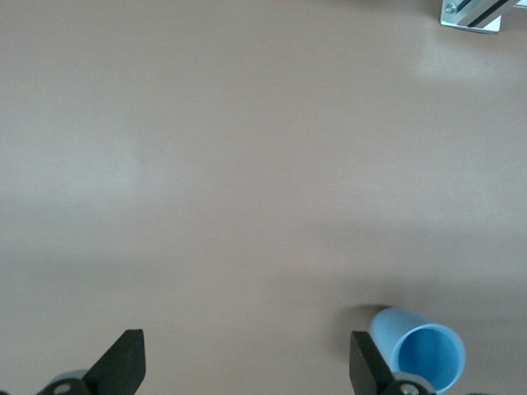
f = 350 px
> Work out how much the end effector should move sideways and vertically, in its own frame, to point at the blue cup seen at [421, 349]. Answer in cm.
Move 20.0 cm right and 12.3 cm down.
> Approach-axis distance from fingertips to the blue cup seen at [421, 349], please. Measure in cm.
About 25.9 cm, forward only.
